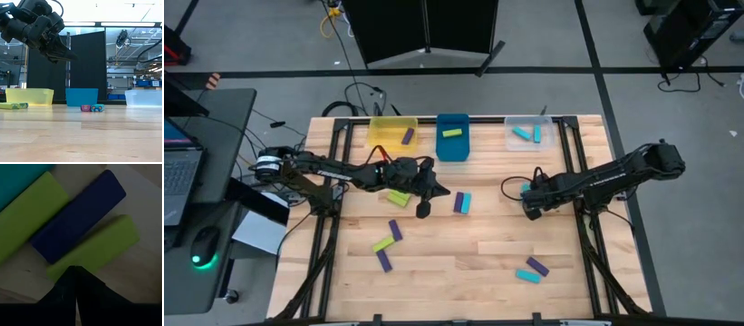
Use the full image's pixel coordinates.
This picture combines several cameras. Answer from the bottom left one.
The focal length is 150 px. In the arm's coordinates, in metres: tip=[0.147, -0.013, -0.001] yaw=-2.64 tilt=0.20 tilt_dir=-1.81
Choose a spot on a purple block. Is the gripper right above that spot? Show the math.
Purple block: pixel (79, 215)
Spot straight below the gripper: (71, 263)
Gap right in the image ≈ 0.002 m
Gap up in the image ≈ 0.040 m
Image right, in the arm's axes = (cos(yaw), sin(yaw)) = (cos(-2.64), sin(-2.64)) = (-0.877, -0.481)
Image up, in the arm's axes = (-sin(yaw), cos(yaw)) = (0.481, -0.877)
Move = gap right × image right + gap up × image up = 0.002 × (-0.877, -0.481) + 0.040 × (0.481, -0.877) = (0.017, -0.036) m
Goal = tip + move = (0.147, -0.013) + (0.017, -0.036) = (0.164, -0.049) m
Distance to move = √(0.017² + (-0.036)²) = 0.040 m
Lined up (within 0.02 m)? 0.040 ≥ 0.02, so no
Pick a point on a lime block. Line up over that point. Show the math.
Lime block: pixel (18, 220)
Spot straight below the gripper: (71, 263)
Gap right in the image ≈ -0.041 m
Gap up in the image ≈ 0.036 m
Image right, in the arm's axes = (cos(yaw), sin(yaw)) = (cos(-2.64), sin(-2.64)) = (-0.877, -0.481)
Image up, in the arm's axes = (-sin(yaw), cos(yaw)) = (0.481, -0.877)
Move = gap right × image right + gap up × image up = -0.041 × (-0.877, -0.481) + 0.036 × (0.481, -0.877) = (0.053, -0.012) m
Goal = tip + move = (0.147, -0.013) + (0.053, -0.012) = (0.200, -0.025) m
Distance to move = √(0.053² + (-0.012)²) = 0.054 m
Lined up to begin with (within 0.02 m)? 0.054 ≥ 0.02, so no
